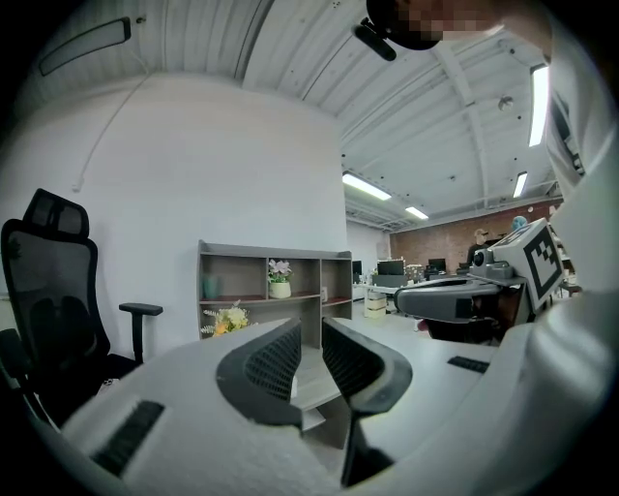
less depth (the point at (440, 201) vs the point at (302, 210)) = the point at (302, 210)
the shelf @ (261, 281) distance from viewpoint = 0.74 meters
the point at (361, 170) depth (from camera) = 2.32 meters
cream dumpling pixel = not in view
